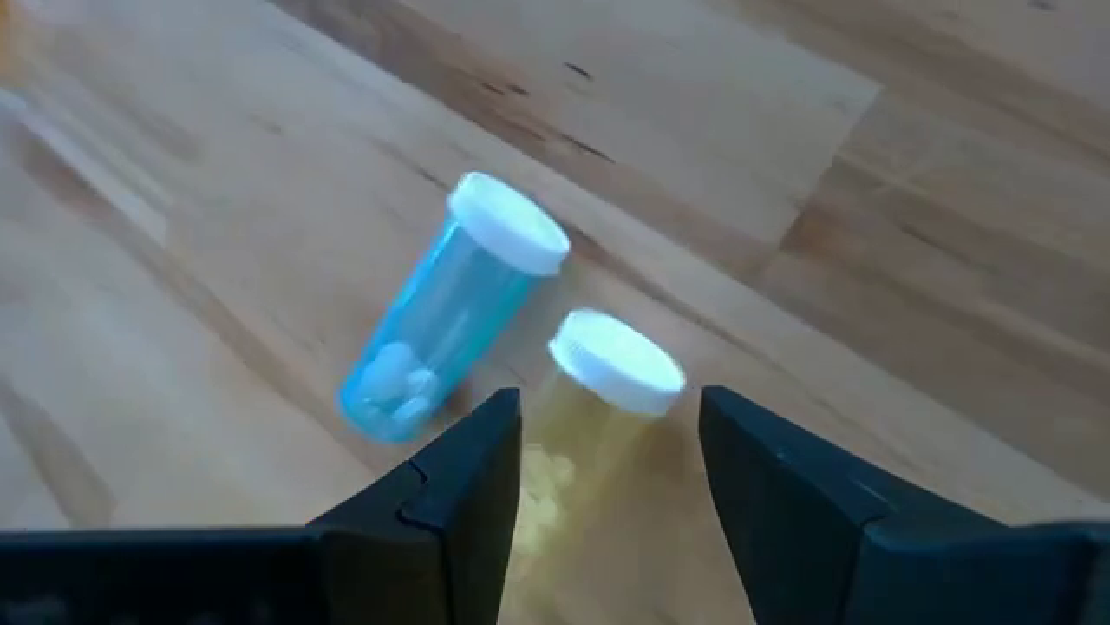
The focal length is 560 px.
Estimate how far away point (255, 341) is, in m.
0.170
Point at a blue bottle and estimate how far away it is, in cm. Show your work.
Pixel: (443, 313)
Endpoints: (385, 443), (524, 196)
Size in the image = sqrt((524 - 385)**2 + (443 - 196)**2) = 283 px
Real size ~ 6.5 cm
Distance = focal length * real size / size in the image = 560 * 6.5 / 283 = 12.9 cm
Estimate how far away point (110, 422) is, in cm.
20.2
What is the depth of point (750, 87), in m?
0.111
